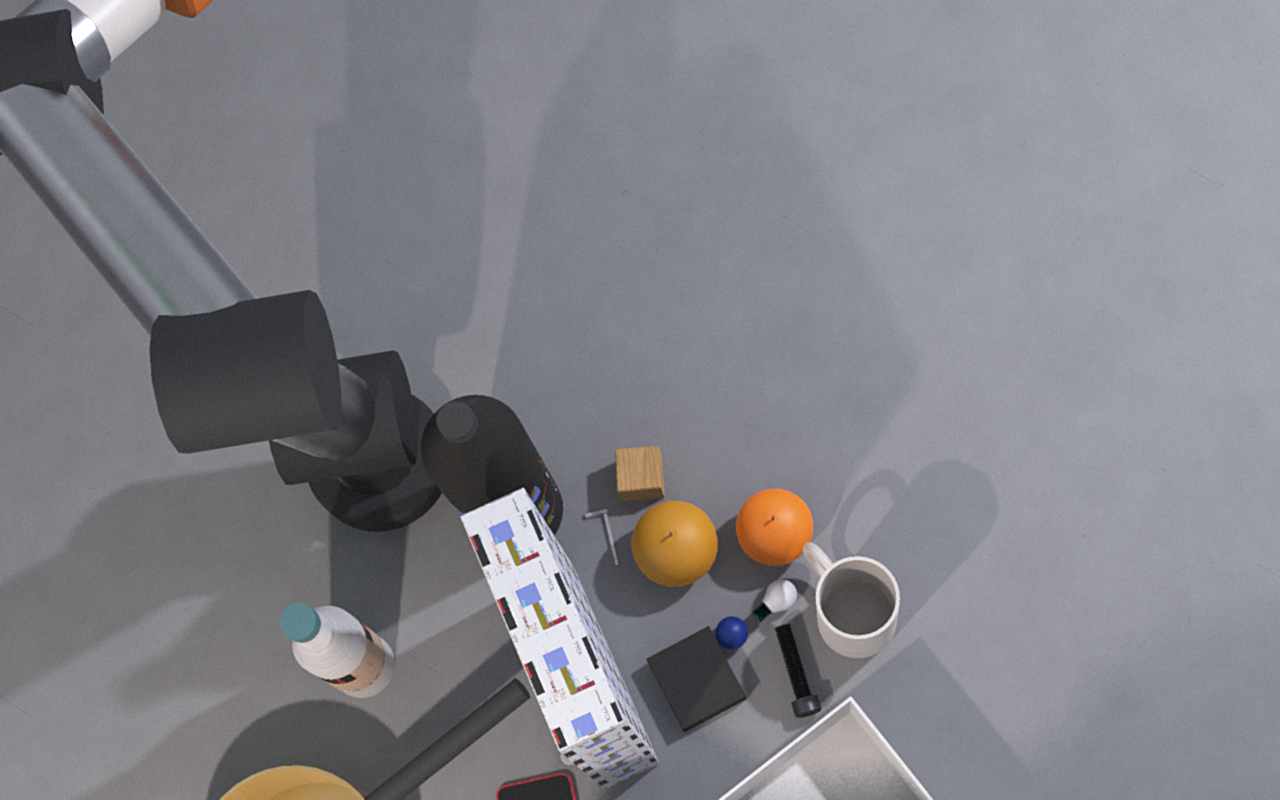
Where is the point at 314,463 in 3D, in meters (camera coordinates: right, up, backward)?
(-0.279, -0.054, -1.722)

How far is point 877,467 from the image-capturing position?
186.0 centimetres

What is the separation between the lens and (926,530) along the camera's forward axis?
6.034 ft

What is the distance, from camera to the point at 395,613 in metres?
1.866

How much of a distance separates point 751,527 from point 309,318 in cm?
52.8

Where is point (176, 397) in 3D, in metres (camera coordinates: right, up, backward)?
(-0.324, 0.002, -1.405)

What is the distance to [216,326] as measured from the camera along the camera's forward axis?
1415mm

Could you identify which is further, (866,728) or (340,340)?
(340,340)

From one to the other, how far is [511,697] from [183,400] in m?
0.448

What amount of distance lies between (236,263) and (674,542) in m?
0.540

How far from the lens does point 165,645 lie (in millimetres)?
1879

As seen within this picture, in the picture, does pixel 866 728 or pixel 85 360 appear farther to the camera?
pixel 85 360

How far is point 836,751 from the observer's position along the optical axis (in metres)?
1.788

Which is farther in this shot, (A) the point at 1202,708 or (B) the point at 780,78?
(B) the point at 780,78

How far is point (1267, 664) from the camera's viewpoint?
1775mm

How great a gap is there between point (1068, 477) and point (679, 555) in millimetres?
368

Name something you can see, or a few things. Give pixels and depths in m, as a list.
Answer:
- mug (854, 603): 1.823 m
- cube (639, 473): 1.839 m

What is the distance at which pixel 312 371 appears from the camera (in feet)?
4.612
